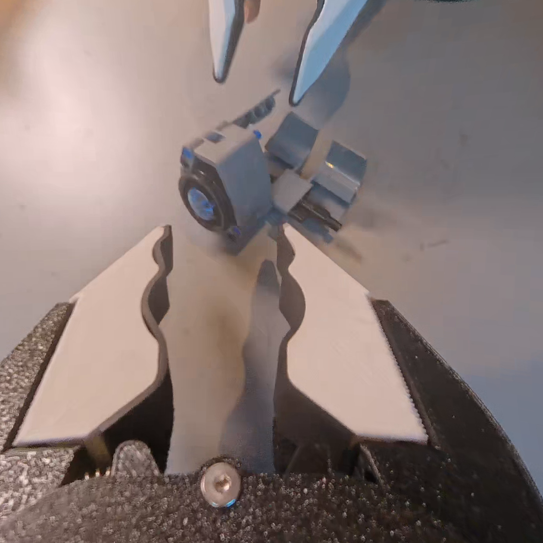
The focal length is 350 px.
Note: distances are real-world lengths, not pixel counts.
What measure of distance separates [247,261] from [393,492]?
5.06 inches

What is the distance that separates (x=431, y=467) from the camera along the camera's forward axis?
0.206ft

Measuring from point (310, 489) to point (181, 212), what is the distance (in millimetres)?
154

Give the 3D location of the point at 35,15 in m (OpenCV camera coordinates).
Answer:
(-0.167, -0.181, 0.222)

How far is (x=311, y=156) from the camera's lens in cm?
20.0

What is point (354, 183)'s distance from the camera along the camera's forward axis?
0.177 metres

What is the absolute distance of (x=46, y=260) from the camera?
0.166 m

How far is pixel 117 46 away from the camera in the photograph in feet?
0.714

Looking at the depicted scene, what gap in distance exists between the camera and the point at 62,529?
0.045 metres

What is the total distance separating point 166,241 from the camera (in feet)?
0.403

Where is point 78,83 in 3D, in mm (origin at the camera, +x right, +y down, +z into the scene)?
(-124, -120, 205)

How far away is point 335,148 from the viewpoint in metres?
0.181

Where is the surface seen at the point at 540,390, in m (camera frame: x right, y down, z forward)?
(0.114, 0.051, 0.167)

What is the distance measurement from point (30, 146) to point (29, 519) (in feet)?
0.687

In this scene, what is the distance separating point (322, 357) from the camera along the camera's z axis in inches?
3.17
